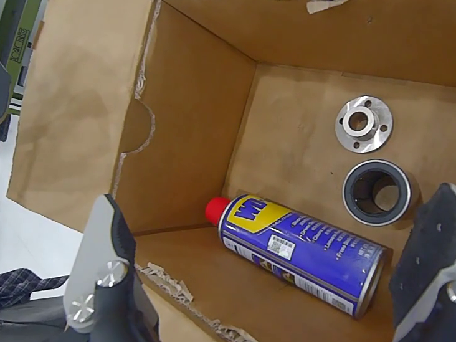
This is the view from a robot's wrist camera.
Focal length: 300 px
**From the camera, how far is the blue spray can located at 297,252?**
Close to 26.2 cm.

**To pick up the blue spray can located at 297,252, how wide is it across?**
Just about 6.2 cm.

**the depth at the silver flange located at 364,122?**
Close to 29.7 cm.

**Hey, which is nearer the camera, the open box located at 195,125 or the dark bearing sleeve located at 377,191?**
Pretty sure it's the dark bearing sleeve.

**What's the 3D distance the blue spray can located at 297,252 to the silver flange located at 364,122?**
They're about 14.6 cm apart.

